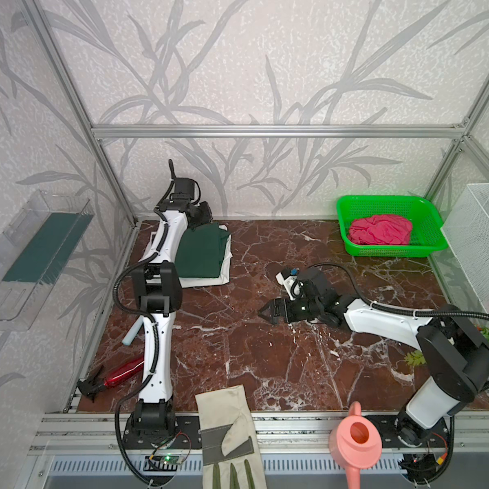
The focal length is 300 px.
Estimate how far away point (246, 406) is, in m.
0.791
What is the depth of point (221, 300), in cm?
100.0
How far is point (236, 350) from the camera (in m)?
0.893
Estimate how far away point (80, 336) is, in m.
0.929
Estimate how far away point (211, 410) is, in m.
0.777
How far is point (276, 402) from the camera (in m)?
0.800
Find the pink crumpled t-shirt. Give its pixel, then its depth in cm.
(387, 230), 113.1 cm
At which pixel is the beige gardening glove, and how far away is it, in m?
(225, 416), 0.769 m
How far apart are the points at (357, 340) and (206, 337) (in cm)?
46.4
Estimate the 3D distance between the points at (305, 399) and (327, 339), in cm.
18.7
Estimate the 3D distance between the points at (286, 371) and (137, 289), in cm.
47.2
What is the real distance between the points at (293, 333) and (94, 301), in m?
0.676
